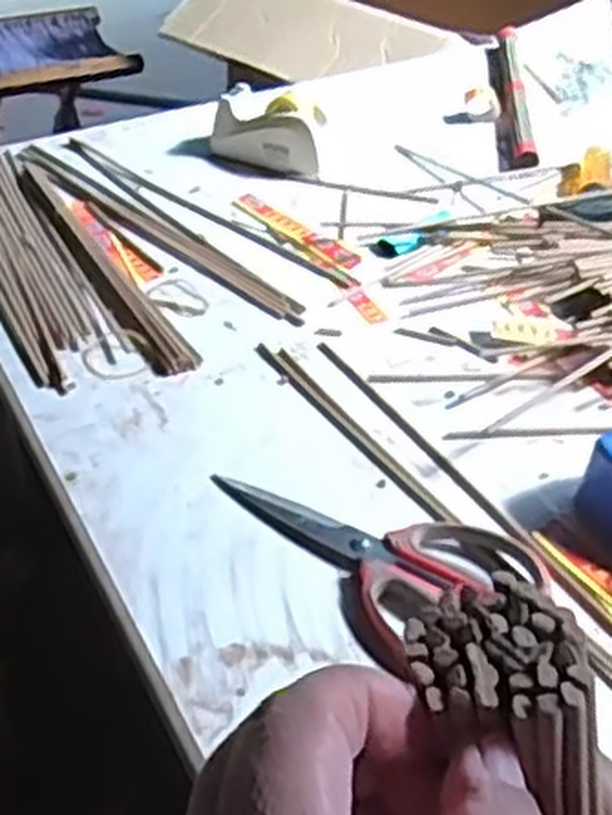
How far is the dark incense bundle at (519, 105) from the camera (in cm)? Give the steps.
Endpoints: (501, 29), (526, 167)
Actual span ≈ 14.6 cm
Apparent span = sqrt((526 - 501)^2 + (167 - 29)^2) = 140 px
Focal length ≈ 1030 px
Depth = focal length * actual span / apparent span = 1030 * 14.6 / 140 = 107.4 cm
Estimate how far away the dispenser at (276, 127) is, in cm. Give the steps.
Endpoints: (212, 125), (327, 125)
Actual span ≈ 10.7 cm
Apparent span = 327 - 212 = 115 px
Depth = focal length * actual span / apparent span = 1030 * 10.7 / 115 = 95.8 cm
